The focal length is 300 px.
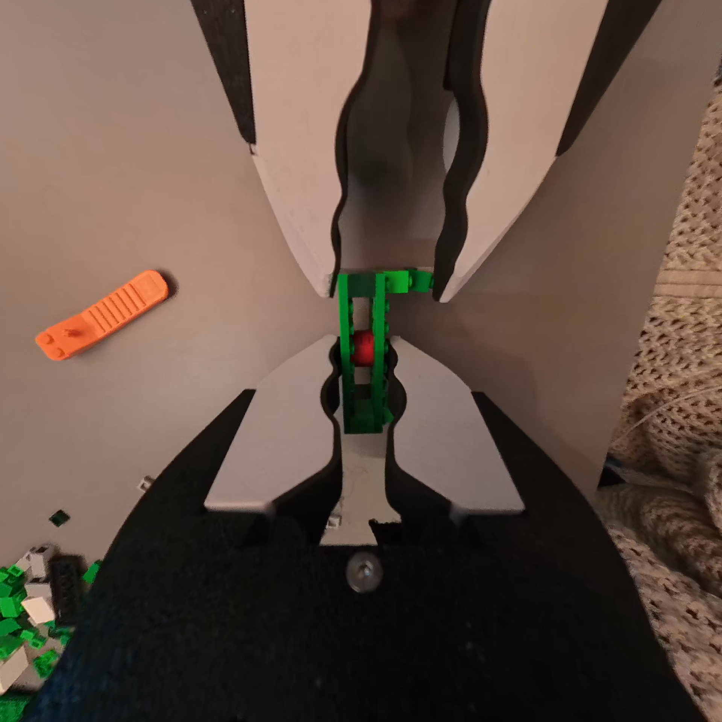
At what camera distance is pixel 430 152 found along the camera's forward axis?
5.54 inches

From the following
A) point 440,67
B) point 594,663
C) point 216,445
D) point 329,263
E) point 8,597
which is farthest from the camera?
point 8,597

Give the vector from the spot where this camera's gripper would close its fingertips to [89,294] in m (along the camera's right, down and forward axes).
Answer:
(-0.143, -0.026, 0.016)

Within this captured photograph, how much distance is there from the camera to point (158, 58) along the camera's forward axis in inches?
5.29

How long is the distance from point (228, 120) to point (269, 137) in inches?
3.55

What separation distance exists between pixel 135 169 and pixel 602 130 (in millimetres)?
217

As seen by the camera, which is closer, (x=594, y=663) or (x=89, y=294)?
(x=594, y=663)

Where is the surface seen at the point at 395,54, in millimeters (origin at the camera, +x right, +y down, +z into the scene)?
(15, -134, 132)

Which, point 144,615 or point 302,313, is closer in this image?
point 144,615

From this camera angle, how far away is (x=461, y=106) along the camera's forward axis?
0.282ft

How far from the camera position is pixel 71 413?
175 millimetres

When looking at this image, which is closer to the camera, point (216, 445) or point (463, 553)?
point (463, 553)

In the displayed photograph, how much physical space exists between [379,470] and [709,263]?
227 millimetres

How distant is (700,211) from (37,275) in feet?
1.27

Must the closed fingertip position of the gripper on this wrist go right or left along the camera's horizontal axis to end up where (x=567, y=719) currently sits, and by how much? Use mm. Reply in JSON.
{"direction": "right", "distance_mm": 24}

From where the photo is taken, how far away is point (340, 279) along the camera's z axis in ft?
0.35

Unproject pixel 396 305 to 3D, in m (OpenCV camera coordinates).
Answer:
(0.018, -0.029, 0.157)

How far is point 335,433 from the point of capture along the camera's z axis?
0.261 feet

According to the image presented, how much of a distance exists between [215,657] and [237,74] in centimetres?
10.9

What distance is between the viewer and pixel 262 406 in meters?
0.09

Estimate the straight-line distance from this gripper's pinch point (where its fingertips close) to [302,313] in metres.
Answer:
0.04

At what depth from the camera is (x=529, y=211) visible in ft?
0.48

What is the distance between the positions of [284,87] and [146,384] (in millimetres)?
163

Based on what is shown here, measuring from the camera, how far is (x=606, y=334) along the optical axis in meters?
0.16

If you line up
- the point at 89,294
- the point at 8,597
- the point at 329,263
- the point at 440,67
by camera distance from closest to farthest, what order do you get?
1. the point at 329,263
2. the point at 440,67
3. the point at 89,294
4. the point at 8,597

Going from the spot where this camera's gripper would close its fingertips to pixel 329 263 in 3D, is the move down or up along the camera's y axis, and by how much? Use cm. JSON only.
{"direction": "up", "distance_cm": 2.4}

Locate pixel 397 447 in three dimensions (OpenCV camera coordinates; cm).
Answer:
(0.9, 2.2, 7.6)
